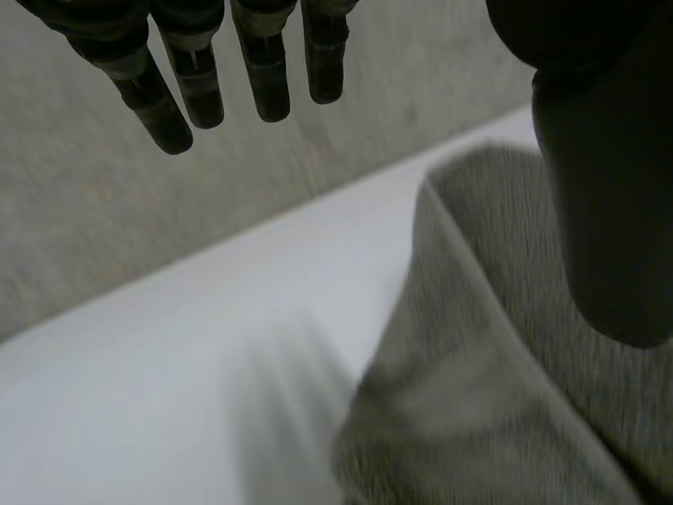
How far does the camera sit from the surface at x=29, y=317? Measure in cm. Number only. 61.2
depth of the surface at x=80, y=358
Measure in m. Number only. 0.494
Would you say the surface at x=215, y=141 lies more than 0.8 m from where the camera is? no
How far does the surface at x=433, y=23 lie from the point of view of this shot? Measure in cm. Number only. 67.1
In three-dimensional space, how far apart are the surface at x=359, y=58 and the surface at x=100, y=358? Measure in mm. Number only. 559
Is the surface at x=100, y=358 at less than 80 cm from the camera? yes
